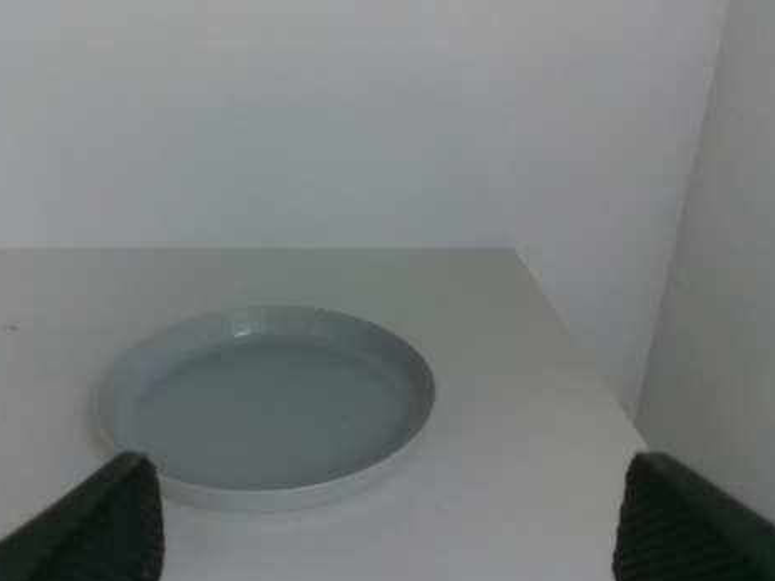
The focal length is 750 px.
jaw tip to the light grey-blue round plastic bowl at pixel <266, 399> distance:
326 mm.
